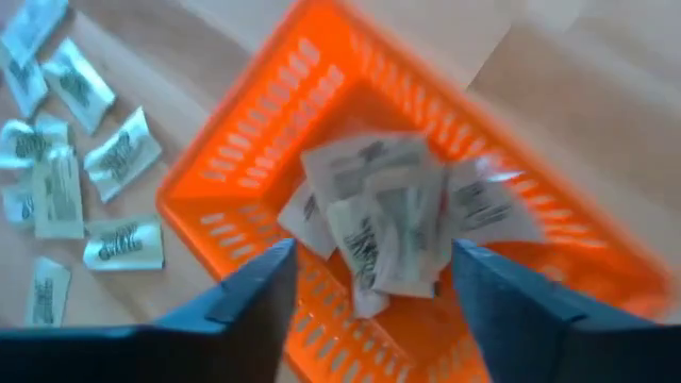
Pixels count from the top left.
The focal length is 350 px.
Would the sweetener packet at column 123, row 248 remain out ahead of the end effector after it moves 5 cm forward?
Yes
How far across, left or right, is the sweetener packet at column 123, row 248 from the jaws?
Left: 16 cm
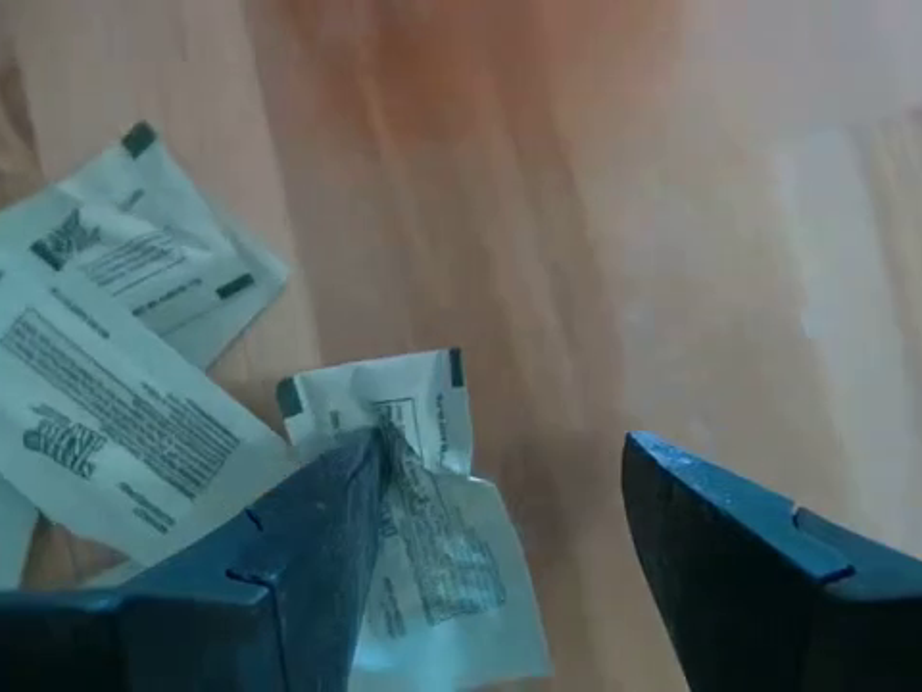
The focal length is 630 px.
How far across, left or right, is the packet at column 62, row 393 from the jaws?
Left: 8 cm
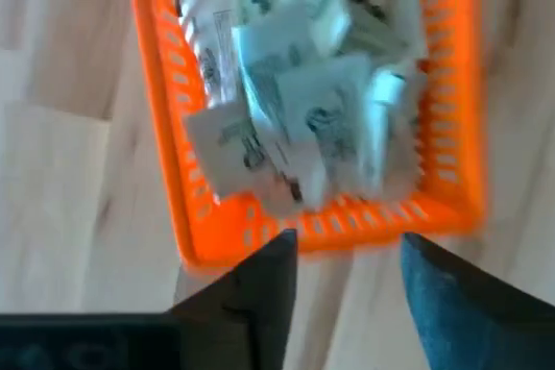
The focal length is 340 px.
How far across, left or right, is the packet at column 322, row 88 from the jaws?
Left: 1 cm
